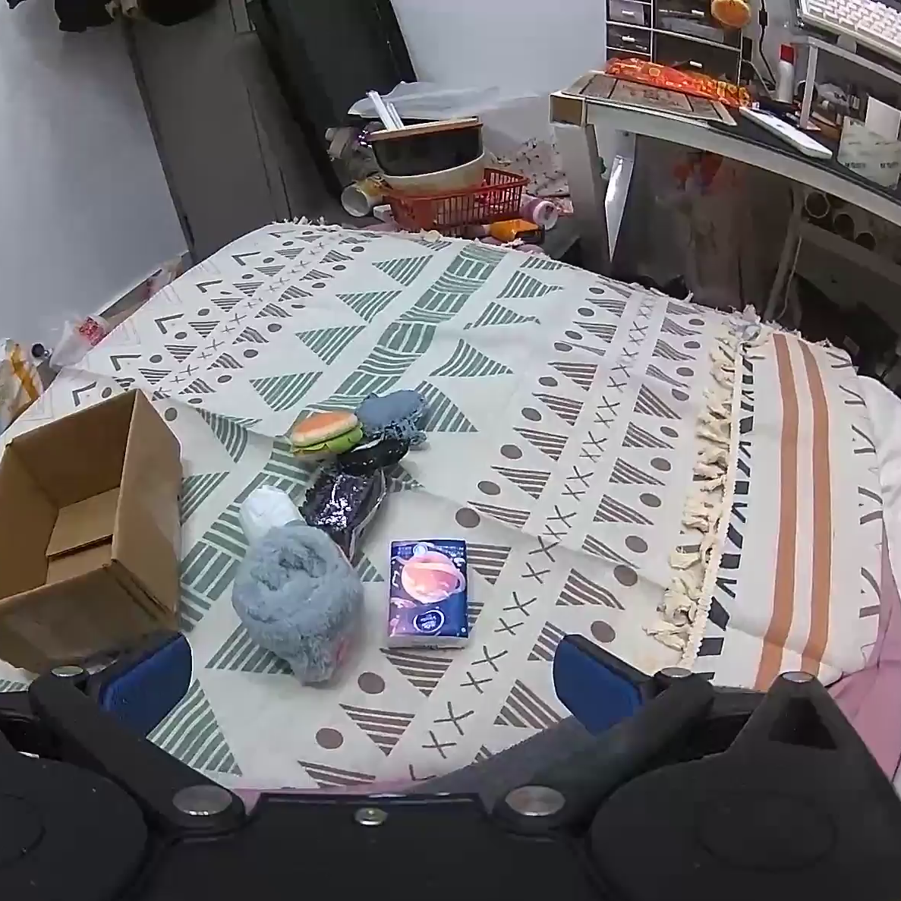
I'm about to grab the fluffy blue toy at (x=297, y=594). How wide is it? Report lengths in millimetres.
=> 80
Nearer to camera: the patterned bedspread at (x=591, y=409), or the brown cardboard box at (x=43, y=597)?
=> brown cardboard box
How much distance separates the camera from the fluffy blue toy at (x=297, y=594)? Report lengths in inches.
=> 12.9
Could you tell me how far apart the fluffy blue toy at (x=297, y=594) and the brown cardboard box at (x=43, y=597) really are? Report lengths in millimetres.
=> 169
